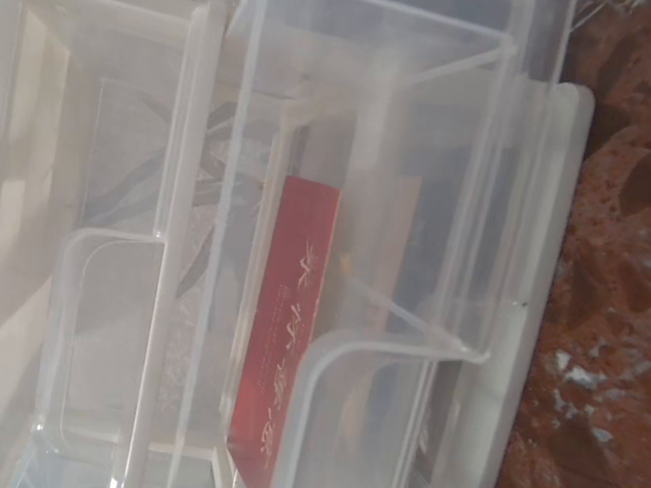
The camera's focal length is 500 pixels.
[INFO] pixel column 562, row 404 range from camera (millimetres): 194
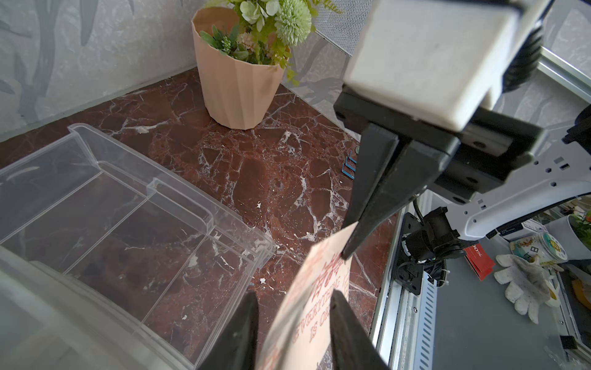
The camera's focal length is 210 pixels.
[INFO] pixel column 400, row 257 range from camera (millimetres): 495
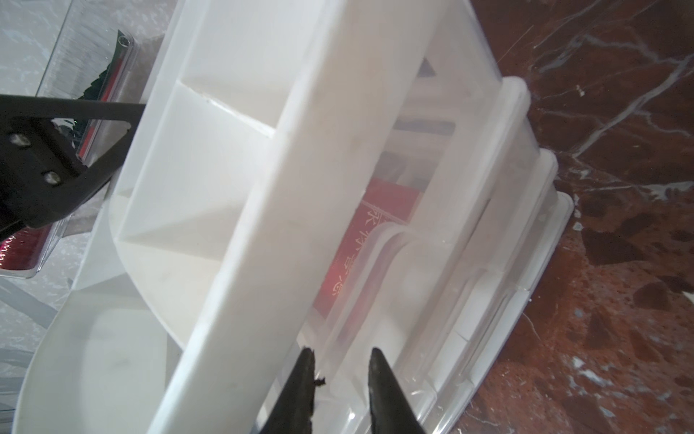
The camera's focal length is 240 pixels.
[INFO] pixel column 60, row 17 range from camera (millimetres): 343
